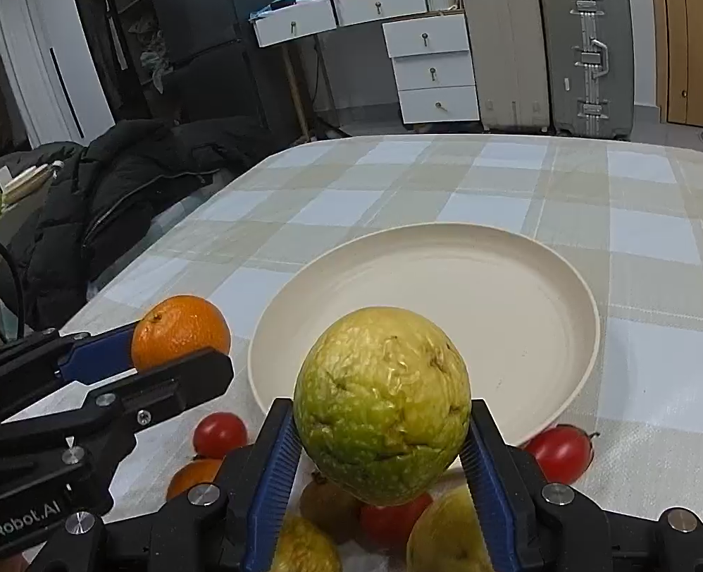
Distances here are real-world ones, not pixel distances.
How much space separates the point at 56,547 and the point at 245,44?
2559 millimetres

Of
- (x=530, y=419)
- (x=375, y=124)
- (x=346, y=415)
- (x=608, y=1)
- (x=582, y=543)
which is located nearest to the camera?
(x=582, y=543)

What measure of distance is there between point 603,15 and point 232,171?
5.350 ft

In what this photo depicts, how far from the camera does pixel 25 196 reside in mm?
1185

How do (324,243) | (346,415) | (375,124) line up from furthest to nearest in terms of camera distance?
(375,124)
(324,243)
(346,415)

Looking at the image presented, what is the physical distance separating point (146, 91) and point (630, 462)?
339.9cm

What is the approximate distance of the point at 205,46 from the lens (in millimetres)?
2209

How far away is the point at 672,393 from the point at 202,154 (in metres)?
1.064

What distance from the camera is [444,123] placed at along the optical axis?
2136 mm

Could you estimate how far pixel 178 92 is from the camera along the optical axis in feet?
8.400

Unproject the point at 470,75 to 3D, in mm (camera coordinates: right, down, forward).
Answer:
(559, -1021, 1857)

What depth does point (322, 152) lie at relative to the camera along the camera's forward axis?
653 mm

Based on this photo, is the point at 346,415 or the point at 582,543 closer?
the point at 582,543

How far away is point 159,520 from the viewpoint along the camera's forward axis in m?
0.066

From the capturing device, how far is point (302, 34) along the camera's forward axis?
203.4 centimetres

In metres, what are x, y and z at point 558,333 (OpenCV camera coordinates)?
(0.132, 0.029, 0.253)

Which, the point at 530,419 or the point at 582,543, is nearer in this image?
the point at 582,543

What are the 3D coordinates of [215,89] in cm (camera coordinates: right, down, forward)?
(-84.0, -120.3, 236.3)

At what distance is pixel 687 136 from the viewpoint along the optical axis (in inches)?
66.70

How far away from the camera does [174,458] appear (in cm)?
24.5

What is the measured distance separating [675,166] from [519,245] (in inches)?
12.67

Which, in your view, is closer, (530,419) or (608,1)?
(530,419)

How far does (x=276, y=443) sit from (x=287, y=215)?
1.359ft
